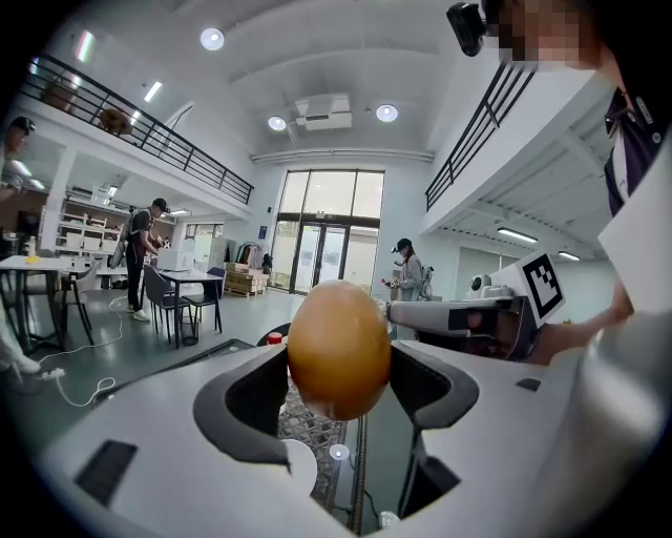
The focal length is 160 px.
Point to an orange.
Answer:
[338,350]

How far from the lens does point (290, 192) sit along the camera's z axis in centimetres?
497.4

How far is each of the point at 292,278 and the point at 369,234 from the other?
266.2 centimetres

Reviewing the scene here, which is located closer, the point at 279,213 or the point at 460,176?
the point at 460,176

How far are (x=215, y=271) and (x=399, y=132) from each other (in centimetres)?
557.5

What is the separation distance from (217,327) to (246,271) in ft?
6.727

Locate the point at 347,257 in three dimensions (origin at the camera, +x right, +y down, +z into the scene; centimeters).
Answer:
(26.7, -29.9, 461.7)

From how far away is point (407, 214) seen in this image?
4.058m

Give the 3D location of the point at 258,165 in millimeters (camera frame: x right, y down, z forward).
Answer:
(-2945, -3837, 4998)

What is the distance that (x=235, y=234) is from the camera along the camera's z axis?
4985 millimetres

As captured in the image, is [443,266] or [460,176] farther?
[443,266]

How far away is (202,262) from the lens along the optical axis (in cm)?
487.5

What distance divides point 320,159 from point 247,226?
3304 mm

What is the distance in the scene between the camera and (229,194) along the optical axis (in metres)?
4.145

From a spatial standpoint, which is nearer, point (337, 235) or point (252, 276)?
point (252, 276)

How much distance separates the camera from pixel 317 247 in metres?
4.749

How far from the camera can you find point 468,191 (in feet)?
5.631

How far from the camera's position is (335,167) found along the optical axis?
4.610 meters
